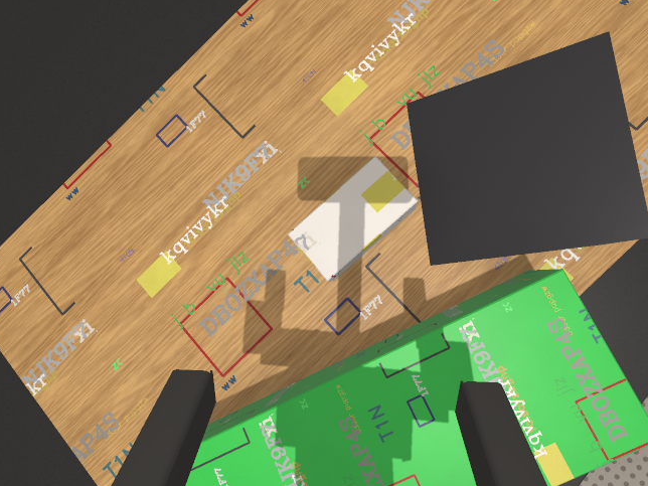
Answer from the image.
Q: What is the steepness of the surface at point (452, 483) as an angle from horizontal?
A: 0 degrees
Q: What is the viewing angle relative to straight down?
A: 10 degrees
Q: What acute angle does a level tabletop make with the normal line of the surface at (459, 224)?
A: 64 degrees
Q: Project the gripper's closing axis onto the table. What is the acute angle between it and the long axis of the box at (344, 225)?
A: 43 degrees
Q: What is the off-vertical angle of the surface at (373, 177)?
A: 90 degrees
